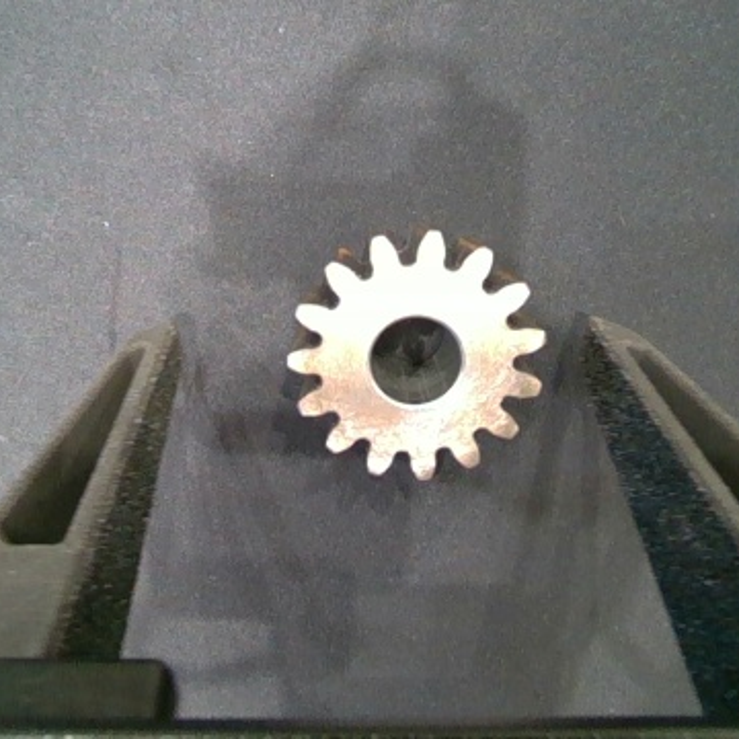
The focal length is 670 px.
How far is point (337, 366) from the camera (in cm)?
11.6
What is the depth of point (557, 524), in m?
0.142
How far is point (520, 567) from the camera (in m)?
0.145
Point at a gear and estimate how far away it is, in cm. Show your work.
Location: (413, 403)
Endpoints: (407, 455), (426, 234)
Span in pixels = √((426 − 407)² + (455 − 234)²) = 222 px
Actual span ≈ 3.9 cm
Distance from the camera = focal length × actual span / span in pixels = 670 × 3.9 / 222 = 11.8 cm
